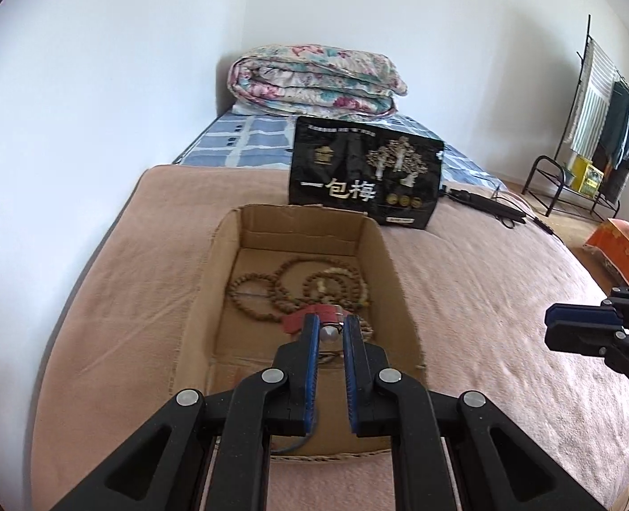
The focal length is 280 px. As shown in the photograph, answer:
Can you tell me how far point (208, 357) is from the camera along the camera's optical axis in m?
0.21

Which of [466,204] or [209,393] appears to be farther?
[466,204]

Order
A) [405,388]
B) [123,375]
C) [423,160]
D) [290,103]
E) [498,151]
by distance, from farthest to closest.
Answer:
[498,151] → [290,103] → [423,160] → [123,375] → [405,388]

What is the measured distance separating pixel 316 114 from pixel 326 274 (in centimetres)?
94.1

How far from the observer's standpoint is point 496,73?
127.6 centimetres

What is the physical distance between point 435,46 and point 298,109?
3.475 feet

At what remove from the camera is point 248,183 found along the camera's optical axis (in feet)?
1.59

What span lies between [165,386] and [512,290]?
0.46 m

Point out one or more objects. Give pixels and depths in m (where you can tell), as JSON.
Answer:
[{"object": "open cardboard box", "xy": [221, 283], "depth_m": 0.269}, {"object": "clothes rack", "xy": [596, 118]}, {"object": "small pearl earring", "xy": [328, 333]}, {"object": "folded floral quilt", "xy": [314, 82], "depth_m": 0.949}]

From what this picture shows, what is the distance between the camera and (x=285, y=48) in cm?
84.3

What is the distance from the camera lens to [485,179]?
2.472 feet

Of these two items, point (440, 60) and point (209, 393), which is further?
point (440, 60)

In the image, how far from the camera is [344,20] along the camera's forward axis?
3.598 ft

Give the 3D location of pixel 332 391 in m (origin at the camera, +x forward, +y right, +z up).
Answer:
(0.214, 0.014, -0.115)

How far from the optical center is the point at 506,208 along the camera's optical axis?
520mm

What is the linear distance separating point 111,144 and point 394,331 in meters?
0.47

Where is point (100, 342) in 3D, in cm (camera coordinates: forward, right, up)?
(21.2, -22.3, -9.0)

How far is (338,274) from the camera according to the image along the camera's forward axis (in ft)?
1.06
